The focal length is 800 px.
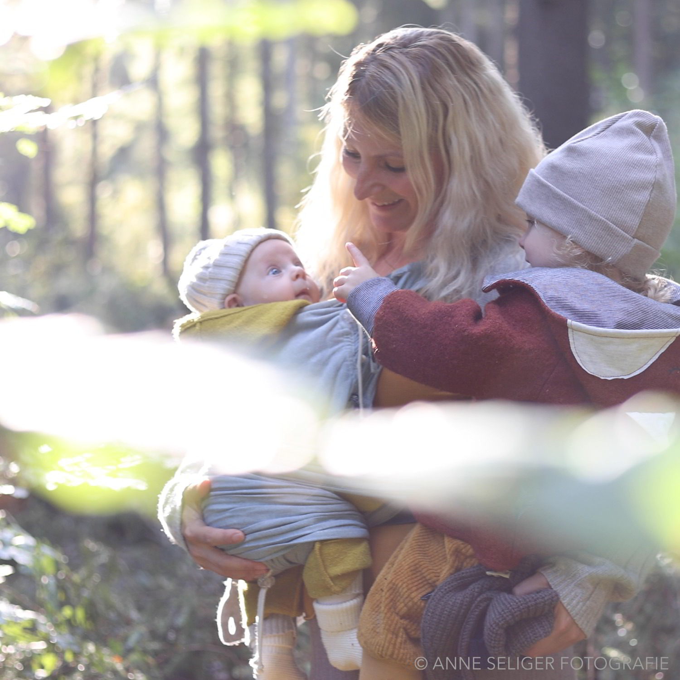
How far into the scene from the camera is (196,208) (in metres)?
28.0

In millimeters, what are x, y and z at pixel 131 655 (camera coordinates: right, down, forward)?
(-1016, 1538, 3924)

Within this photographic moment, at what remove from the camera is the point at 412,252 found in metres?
2.35

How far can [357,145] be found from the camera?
7.53 feet

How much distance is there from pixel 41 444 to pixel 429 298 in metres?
1.14

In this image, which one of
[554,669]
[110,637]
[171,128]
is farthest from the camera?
[171,128]

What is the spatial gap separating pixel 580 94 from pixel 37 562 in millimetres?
4713

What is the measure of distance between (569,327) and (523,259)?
47cm

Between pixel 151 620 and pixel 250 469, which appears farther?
pixel 151 620

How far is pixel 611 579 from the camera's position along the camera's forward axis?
1.84 metres

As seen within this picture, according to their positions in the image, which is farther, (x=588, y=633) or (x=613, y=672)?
(x=613, y=672)

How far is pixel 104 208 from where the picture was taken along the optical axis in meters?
30.8

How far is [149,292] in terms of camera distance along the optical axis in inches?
560

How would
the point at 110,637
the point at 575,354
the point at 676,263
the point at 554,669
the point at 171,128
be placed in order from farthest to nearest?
the point at 171,128
the point at 676,263
the point at 110,637
the point at 554,669
the point at 575,354

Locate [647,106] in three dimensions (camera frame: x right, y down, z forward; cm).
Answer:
(378, -286, 988)

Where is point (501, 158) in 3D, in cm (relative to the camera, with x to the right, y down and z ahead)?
(46, -51, 228)

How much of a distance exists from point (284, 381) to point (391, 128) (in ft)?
2.50

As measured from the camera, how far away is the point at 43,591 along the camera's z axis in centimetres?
350

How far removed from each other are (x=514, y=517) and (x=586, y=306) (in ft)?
1.68

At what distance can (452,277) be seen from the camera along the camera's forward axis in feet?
6.98

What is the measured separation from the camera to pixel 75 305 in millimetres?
11867

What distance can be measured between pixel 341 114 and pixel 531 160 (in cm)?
59
